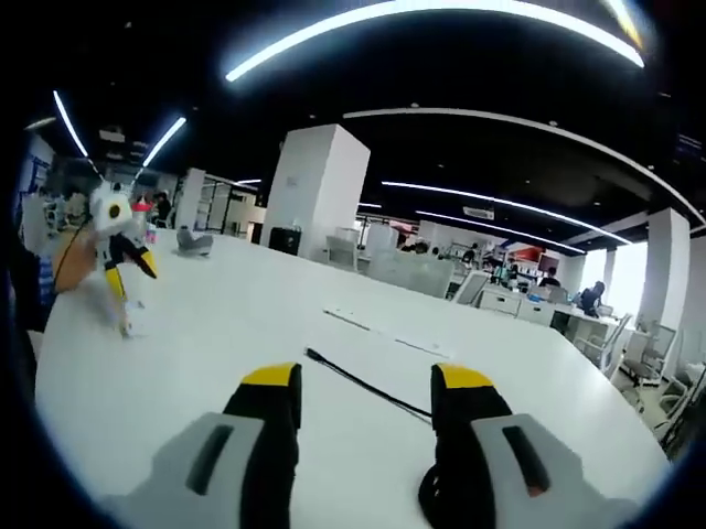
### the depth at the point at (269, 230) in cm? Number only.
337.4

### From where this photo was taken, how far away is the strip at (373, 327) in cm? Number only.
48.1

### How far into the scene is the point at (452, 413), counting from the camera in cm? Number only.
6.6

